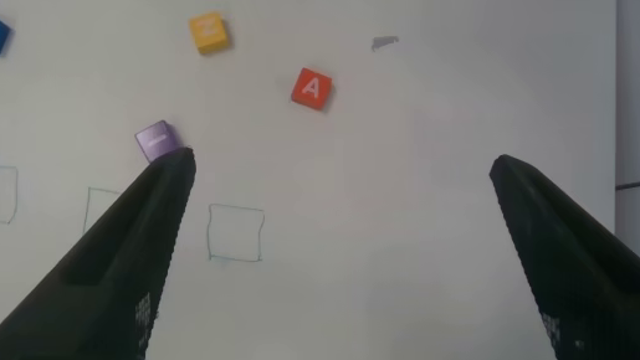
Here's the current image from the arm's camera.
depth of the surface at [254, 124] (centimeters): 38.0
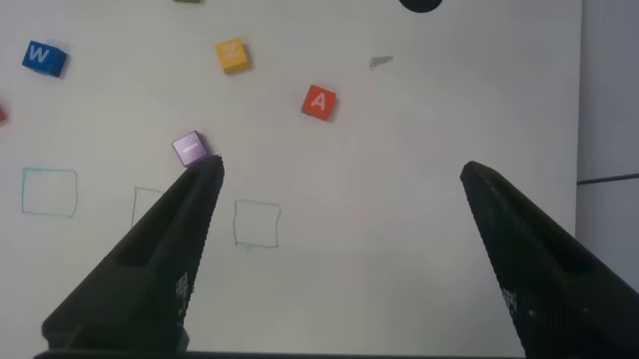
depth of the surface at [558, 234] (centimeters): 8.8
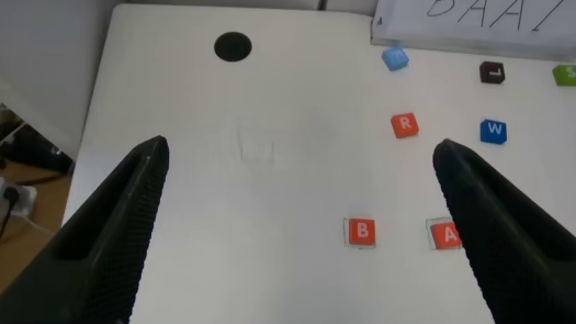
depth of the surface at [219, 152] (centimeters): 48.7
